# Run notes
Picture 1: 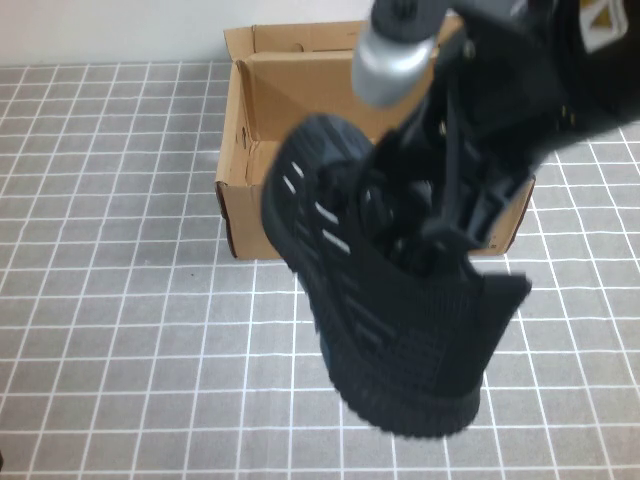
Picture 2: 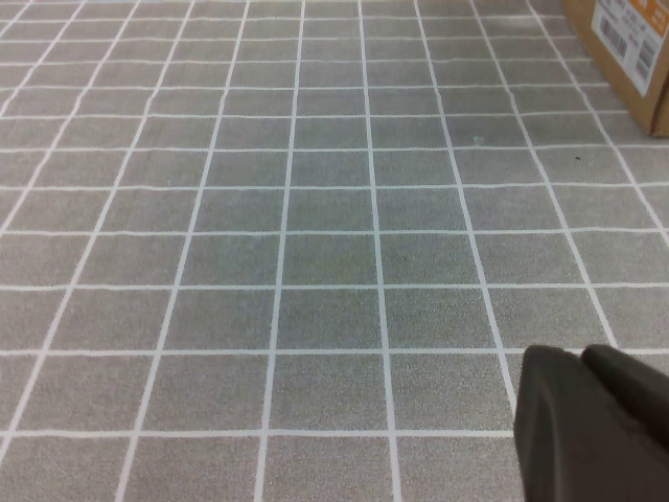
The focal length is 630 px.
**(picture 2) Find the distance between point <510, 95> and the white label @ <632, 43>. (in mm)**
around 79 millimetres

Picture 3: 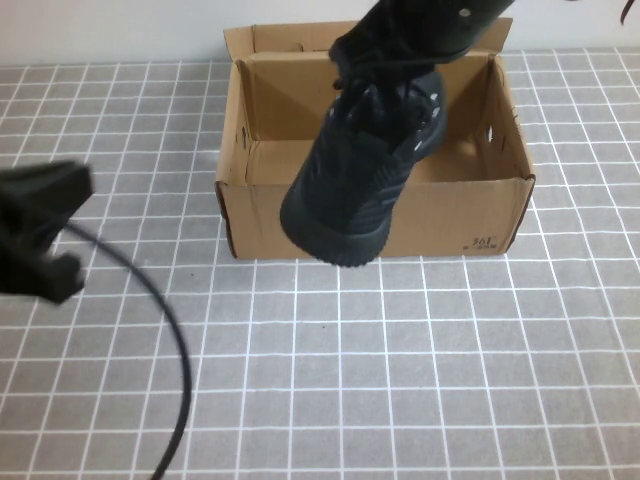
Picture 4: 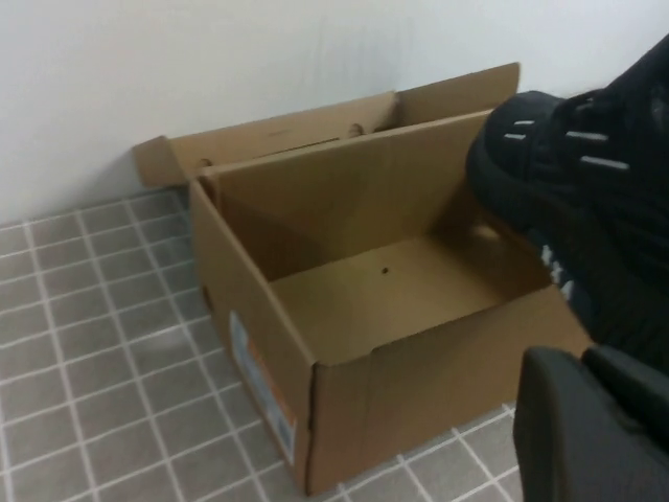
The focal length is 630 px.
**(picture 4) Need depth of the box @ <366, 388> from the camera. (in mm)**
around 372 millimetres

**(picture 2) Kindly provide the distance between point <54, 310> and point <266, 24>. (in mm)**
around 329 millimetres

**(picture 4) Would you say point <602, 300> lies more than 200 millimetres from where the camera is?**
yep

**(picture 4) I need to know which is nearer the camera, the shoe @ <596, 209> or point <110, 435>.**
the shoe @ <596, 209>

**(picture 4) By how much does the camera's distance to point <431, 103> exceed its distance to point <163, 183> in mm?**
around 104 millimetres

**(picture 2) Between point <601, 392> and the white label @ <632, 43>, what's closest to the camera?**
point <601, 392>

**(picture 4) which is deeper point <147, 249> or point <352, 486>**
point <147, 249>

